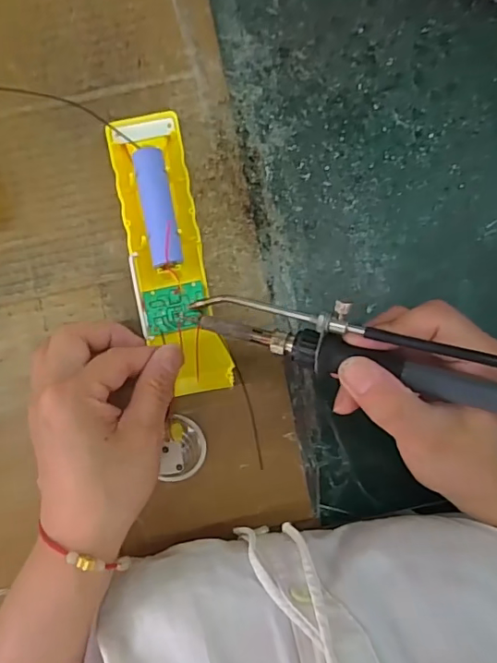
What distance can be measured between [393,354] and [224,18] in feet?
0.726

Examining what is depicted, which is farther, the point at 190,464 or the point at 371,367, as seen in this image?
the point at 190,464

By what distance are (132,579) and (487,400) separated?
199 mm

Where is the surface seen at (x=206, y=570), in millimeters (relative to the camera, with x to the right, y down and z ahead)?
(-21, 120, 245)

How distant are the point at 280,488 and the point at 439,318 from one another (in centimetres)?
14.9

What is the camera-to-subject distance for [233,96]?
0.321m

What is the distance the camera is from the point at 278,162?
1.076 feet

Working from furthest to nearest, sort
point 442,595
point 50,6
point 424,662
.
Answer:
1. point 50,6
2. point 442,595
3. point 424,662

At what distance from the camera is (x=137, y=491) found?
24.4 cm

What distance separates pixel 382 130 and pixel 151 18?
150 millimetres

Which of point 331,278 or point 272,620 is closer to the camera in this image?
point 272,620

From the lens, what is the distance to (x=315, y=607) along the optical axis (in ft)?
0.666

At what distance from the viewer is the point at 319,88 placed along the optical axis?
0.328 metres

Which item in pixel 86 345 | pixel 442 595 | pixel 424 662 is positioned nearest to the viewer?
pixel 424 662

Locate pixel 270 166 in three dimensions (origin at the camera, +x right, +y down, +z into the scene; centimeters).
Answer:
(1.2, -9.7, 32.7)

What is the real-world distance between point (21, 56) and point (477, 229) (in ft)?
0.949

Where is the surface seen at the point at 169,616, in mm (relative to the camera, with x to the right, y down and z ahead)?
(-37, 135, 227)

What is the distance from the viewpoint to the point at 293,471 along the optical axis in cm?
32.3

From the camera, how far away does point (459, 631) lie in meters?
0.202

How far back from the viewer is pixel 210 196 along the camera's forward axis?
320 mm

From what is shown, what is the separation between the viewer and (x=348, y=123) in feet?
1.081

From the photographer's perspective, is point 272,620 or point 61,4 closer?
point 272,620

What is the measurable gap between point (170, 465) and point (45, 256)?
0.147 m
